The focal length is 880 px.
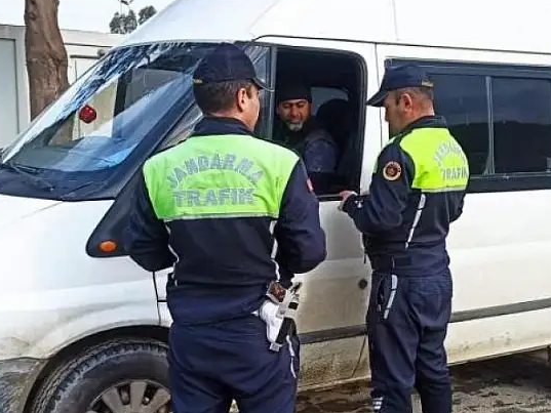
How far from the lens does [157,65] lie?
14.1 ft

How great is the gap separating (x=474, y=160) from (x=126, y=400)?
2209 mm

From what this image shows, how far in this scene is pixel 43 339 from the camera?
3547 mm

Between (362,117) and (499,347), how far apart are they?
1.64 m

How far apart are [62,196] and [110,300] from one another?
49cm

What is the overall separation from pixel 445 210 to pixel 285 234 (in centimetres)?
115

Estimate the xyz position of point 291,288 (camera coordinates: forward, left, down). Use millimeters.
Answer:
(3118, -59, 291)

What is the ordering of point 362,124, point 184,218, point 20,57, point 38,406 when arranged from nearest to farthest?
1. point 184,218
2. point 38,406
3. point 362,124
4. point 20,57

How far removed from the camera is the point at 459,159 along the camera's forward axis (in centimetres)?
392

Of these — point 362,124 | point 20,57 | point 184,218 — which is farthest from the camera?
point 20,57

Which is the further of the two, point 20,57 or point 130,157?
point 20,57

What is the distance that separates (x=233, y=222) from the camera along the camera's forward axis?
9.43 feet

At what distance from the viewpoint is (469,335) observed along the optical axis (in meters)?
4.78

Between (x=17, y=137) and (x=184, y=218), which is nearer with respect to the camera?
(x=184, y=218)

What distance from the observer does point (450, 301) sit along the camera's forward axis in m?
4.05

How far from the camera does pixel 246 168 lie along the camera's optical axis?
2899mm

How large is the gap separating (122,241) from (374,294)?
132 centimetres

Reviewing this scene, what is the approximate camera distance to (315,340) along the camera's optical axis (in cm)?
424

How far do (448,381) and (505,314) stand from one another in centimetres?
95

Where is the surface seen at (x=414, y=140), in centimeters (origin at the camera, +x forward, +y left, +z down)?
(381, -60, -28)

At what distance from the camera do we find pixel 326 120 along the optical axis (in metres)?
4.32

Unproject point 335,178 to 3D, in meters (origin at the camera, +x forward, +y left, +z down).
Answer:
(4.23, -0.29, -0.13)

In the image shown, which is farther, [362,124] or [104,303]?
[362,124]
